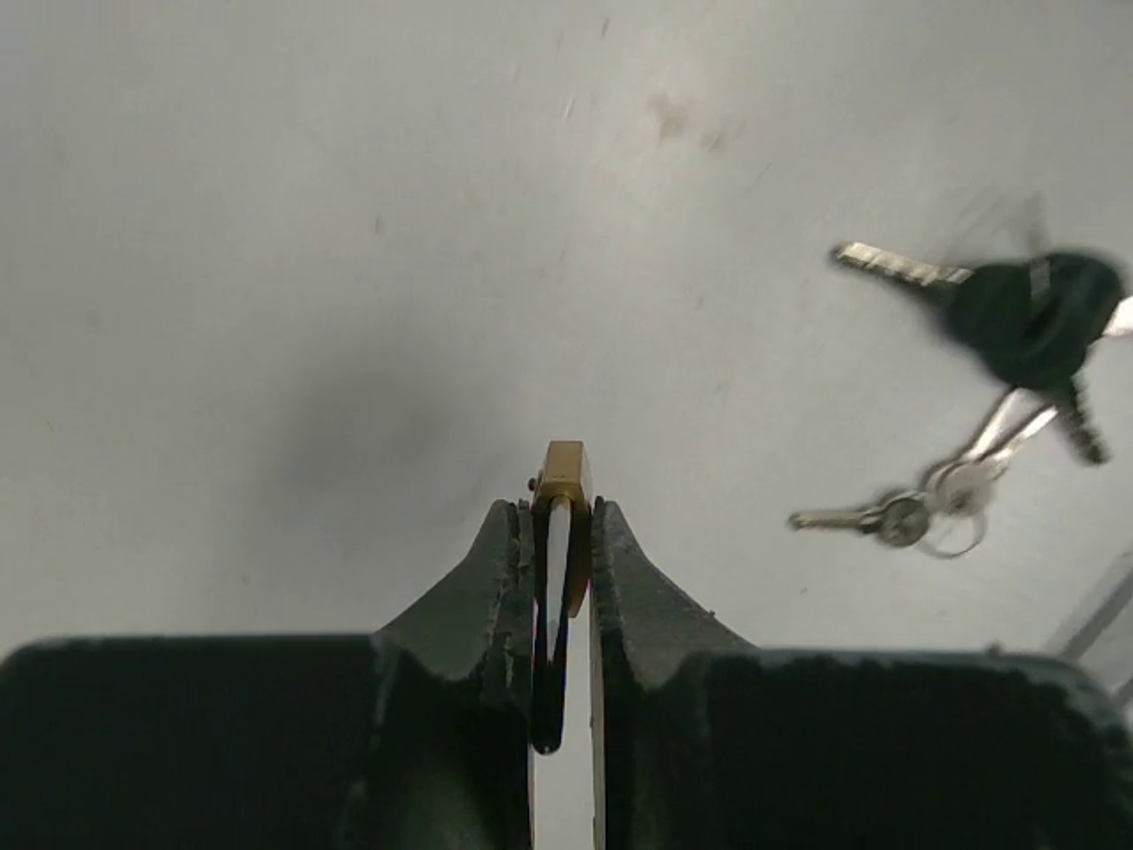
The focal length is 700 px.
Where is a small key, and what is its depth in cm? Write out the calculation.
Location: (898, 521)
Edges: (790, 519), (930, 519)
Size in pixels = 930 - 790 = 140 px
True size ≈ 4.5 cm
Distance = focal length · true size / size in pixels = 700 · 4.5 / 140 = 22.5 cm
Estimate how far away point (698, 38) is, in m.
0.178
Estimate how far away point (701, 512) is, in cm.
21.2
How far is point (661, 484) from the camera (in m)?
0.209
